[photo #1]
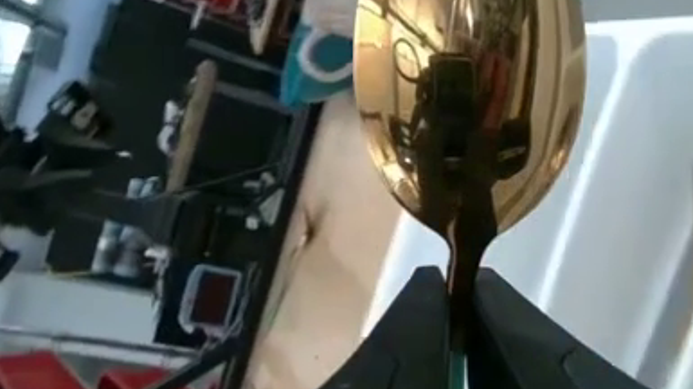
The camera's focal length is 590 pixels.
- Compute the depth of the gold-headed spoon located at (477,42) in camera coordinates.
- 0.085 meters
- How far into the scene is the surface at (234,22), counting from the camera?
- 3.880 meters
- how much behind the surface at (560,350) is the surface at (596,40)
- 0.123 meters
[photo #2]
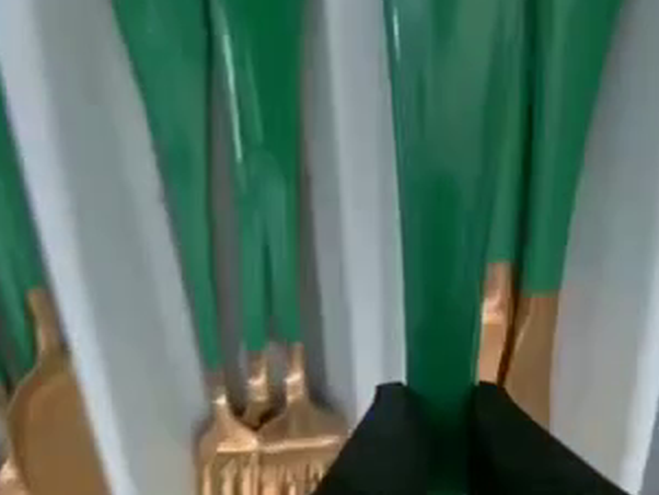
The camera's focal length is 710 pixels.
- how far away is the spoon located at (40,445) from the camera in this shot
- 0.186 meters
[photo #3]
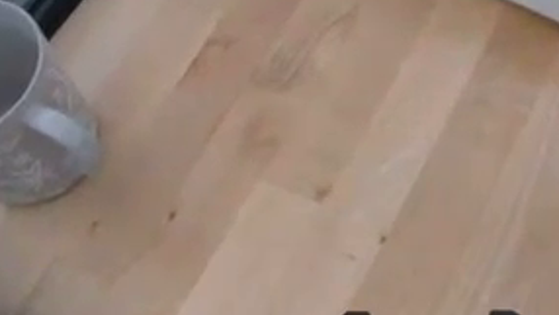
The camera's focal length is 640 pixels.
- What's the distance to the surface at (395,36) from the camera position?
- 0.461 meters
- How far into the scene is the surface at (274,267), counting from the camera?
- 0.393 meters
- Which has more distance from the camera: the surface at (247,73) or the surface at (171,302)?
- The surface at (247,73)
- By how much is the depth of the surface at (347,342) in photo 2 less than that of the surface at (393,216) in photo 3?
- 0.214 meters
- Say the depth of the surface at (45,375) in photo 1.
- 1.863 meters
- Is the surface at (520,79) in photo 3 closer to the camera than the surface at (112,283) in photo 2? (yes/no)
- No
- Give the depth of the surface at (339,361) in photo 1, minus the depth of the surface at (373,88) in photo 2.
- 0.343 meters
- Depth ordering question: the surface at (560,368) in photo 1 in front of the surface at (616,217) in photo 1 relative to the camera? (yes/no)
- Yes
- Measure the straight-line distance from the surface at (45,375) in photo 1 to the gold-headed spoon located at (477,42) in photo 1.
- 2.087 meters
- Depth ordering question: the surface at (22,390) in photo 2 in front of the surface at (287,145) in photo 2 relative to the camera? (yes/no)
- No
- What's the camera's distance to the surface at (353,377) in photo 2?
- 0.182 meters
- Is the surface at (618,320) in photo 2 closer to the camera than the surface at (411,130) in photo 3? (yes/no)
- Yes
